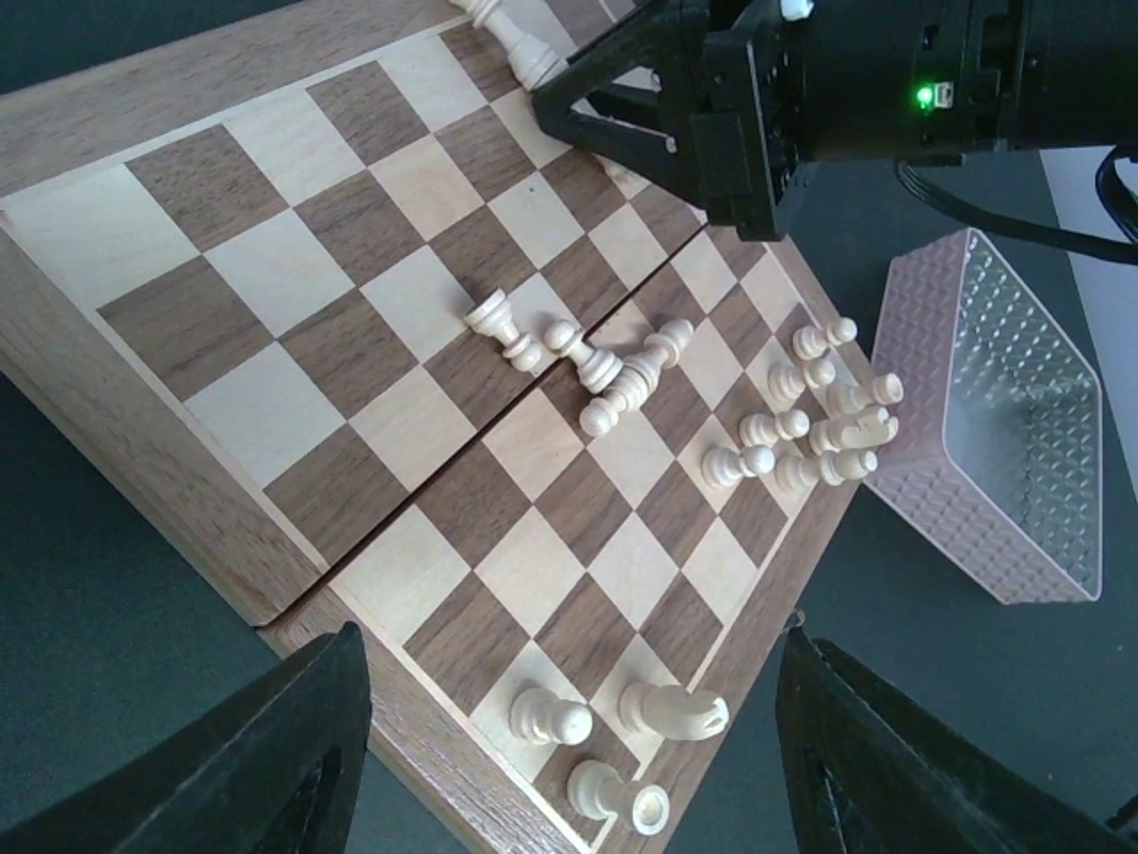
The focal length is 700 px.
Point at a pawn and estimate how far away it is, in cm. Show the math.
Position in the image: (598, 792)
Edges: (570, 780), (668, 817)
Span in pixels = √((668 - 570)² + (817 - 780)²) = 105 px
Real span ≈ 3.2 cm
Distance = focal length × real span / span in pixels = 700 × 3.2 / 105 = 21.3 cm
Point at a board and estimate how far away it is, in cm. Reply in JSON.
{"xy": [575, 564], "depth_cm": 23.5}
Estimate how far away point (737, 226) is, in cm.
21.7
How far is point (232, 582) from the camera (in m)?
0.176
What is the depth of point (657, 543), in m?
0.257
